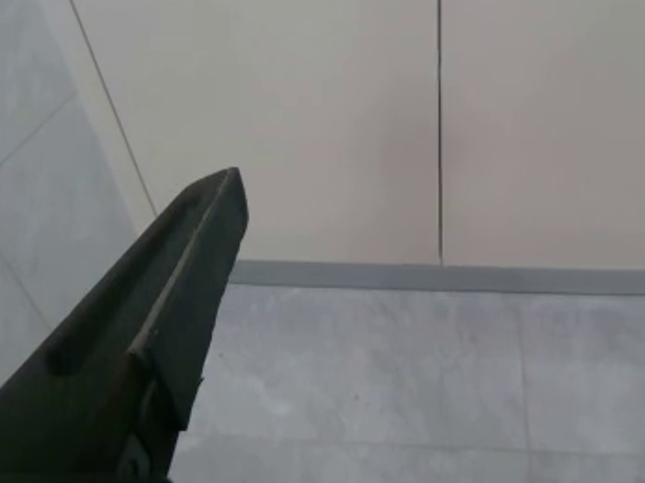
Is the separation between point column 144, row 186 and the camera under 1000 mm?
Yep.
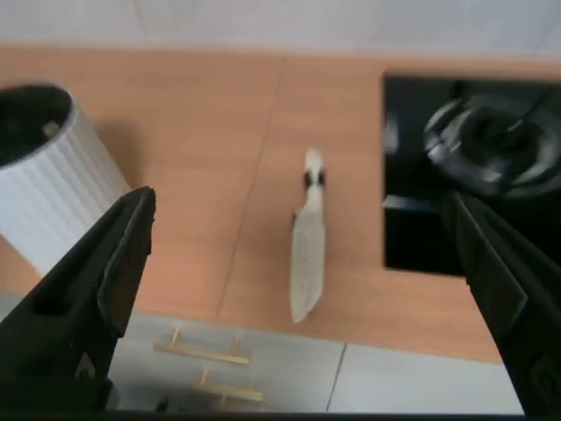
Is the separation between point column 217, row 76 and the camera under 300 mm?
Nope.
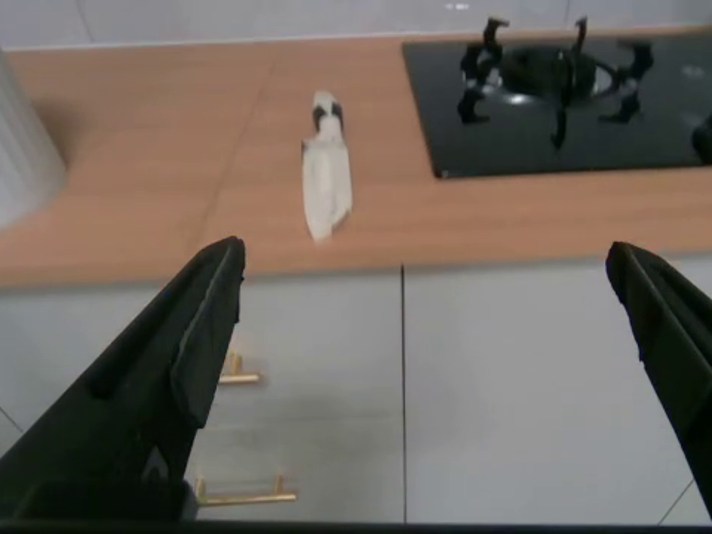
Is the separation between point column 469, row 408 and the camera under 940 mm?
Yep.
